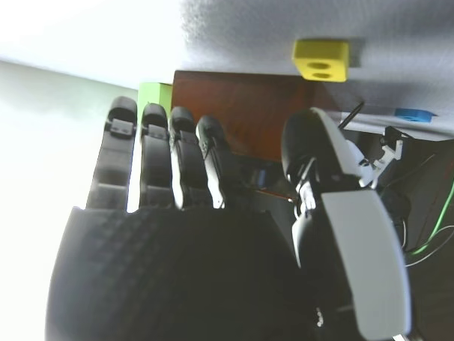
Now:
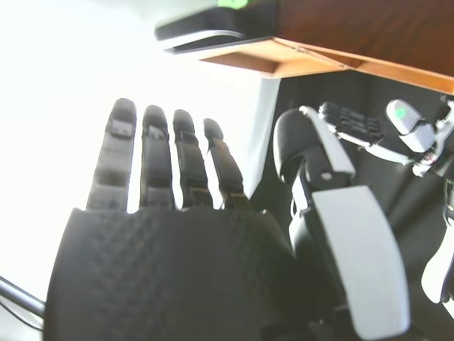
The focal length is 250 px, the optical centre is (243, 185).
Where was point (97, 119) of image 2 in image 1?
[28, 211]
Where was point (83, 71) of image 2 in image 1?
[12, 169]
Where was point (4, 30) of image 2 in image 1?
out of view
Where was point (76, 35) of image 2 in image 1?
[4, 139]
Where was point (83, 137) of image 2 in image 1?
[14, 230]
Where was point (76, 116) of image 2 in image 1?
[6, 211]
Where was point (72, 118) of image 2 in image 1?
[1, 214]
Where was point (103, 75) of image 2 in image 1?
[33, 169]
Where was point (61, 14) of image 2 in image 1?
out of view
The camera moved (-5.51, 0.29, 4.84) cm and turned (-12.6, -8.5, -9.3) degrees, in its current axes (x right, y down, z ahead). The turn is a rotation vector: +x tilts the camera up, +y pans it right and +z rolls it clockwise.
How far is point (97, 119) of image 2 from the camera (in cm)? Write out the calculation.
Match in image 1: (28, 211)
Lens distortion: too large to triangulate
Estimated depth ≈ 43.8 cm
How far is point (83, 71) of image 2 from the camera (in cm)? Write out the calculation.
Match in image 1: (12, 169)
Lens distortion: too large to triangulate
Estimated depth ≈ 39.2 cm
